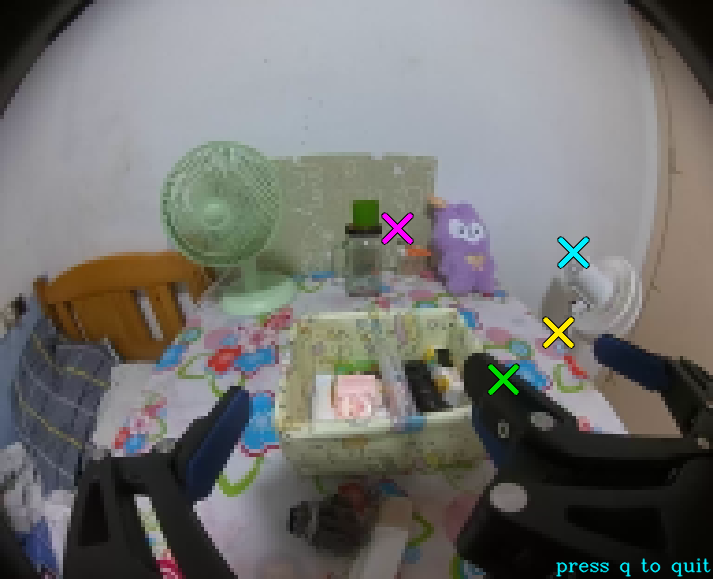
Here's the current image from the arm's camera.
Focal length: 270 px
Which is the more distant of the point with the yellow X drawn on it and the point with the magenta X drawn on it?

The more distant is the point with the yellow X drawn on it.

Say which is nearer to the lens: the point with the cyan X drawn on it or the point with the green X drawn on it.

The point with the green X drawn on it, it seems.

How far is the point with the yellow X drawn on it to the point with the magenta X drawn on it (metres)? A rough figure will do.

Straight line: 0.66 m.

